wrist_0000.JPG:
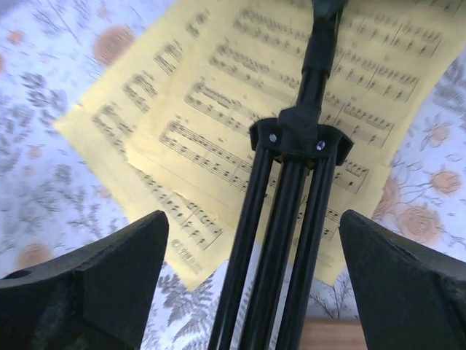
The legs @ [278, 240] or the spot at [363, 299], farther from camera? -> the legs @ [278, 240]
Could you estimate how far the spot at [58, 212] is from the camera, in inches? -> 11.9 in
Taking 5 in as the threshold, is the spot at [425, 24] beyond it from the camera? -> yes
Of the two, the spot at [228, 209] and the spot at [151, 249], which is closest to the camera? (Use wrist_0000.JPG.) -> the spot at [151, 249]
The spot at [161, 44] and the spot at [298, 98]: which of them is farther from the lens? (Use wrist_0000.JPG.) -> the spot at [161, 44]
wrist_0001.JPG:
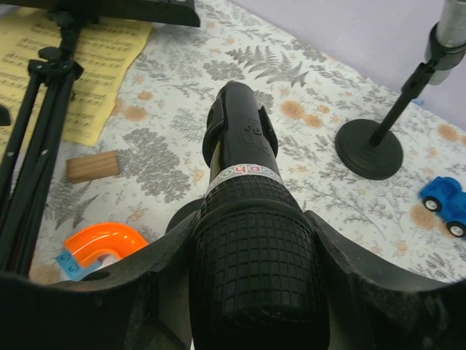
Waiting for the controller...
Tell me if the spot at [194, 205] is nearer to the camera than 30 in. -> yes
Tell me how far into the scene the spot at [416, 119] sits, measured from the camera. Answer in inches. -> 21.8 in
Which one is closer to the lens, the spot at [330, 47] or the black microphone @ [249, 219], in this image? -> the black microphone @ [249, 219]
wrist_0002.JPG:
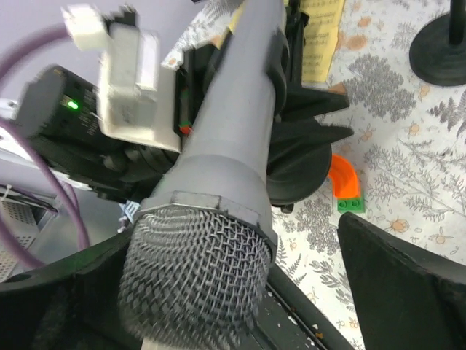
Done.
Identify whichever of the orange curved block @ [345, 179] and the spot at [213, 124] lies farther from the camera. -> the orange curved block @ [345, 179]
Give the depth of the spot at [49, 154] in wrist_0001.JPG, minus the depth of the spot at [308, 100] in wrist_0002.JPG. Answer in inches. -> 4.5 in
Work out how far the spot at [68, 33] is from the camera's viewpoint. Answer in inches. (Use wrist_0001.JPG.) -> 19.4 in
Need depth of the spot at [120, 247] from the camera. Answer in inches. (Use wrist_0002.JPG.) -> 3.9 in
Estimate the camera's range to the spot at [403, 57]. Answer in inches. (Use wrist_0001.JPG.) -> 21.3 in
